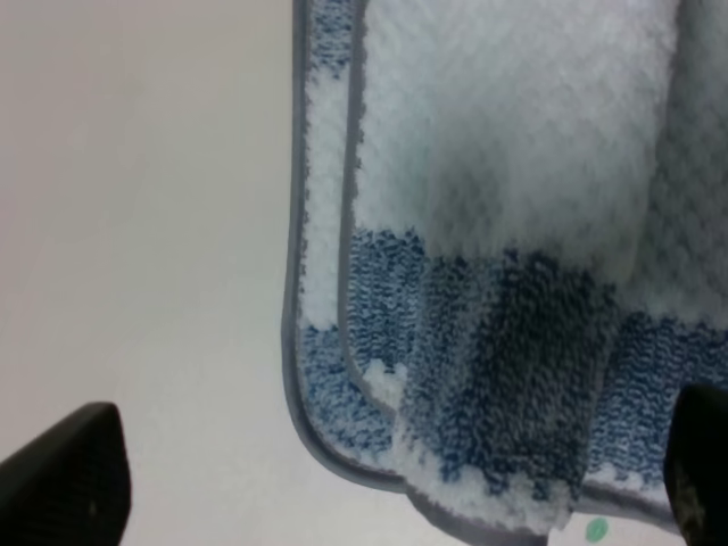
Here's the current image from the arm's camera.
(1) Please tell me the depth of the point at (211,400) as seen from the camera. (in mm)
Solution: 256
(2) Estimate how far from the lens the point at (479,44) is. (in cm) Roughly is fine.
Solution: 18
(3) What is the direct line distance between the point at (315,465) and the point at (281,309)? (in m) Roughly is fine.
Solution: 0.06
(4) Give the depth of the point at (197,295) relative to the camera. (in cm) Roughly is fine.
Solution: 26
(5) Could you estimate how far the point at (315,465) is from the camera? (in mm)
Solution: 245
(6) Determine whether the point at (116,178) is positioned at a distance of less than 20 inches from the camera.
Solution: Yes.
